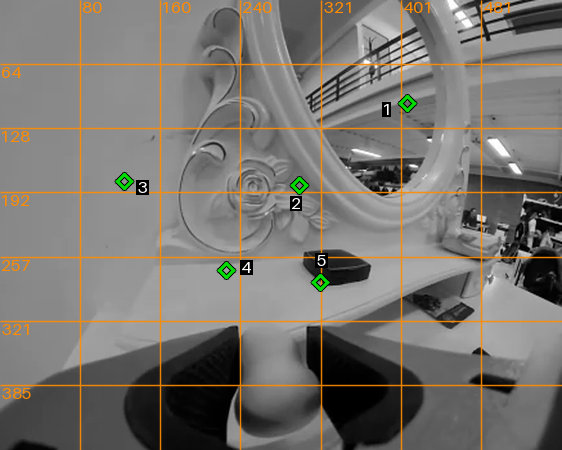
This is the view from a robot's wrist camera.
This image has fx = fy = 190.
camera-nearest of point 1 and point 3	Point 3
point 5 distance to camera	21.3cm
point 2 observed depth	25.7cm
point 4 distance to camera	22.4cm
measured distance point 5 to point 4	11.2cm
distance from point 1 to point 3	355.9cm
